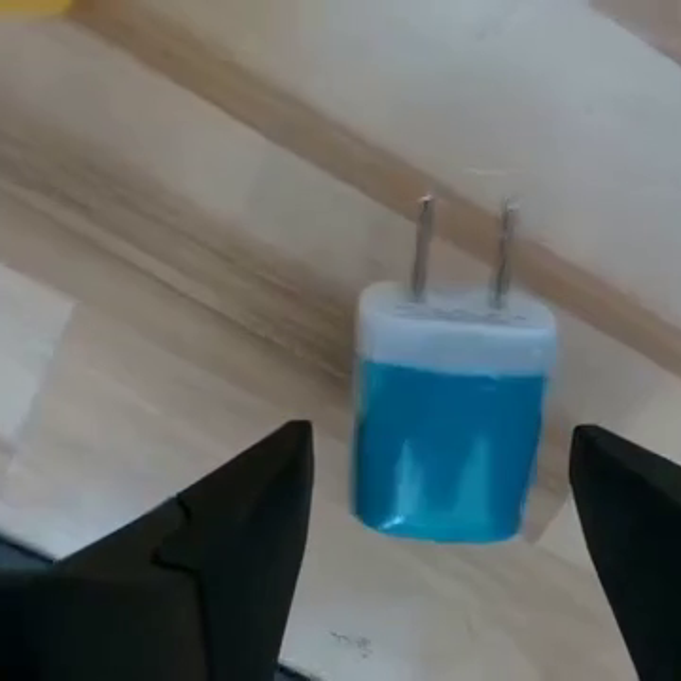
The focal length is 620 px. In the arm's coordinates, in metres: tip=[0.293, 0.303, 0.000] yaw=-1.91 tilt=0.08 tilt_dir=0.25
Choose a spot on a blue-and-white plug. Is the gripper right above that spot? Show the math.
Blue-and-white plug: at (453, 417)
Going straight down, the gripper lands at: (444, 449)
Error right in the image ≈ 0.000 m
Error up in the image ≈ 0.012 m
Image right, in the arm's axes = (cos(yaw), sin(yaw)) = (cos(-1.91), sin(-1.91)) = (-0.333, -0.943)
Image up, in the arm's axes = (-sin(yaw), cos(yaw)) = (0.943, -0.333)
Move = error right × image right + error up × image up = 0.000 × (-0.333, -0.943) + 0.012 × (0.943, -0.333) = (0.011, -0.004) m
Goal = tip + move = (0.293, 0.303) + (0.011, -0.004) = (0.304, 0.299) m
Length of the move = √(0.011² + (-0.004)²) = 0.012 m
Lined up (within 0.02 m)? 0.012 < 0.02, so yes
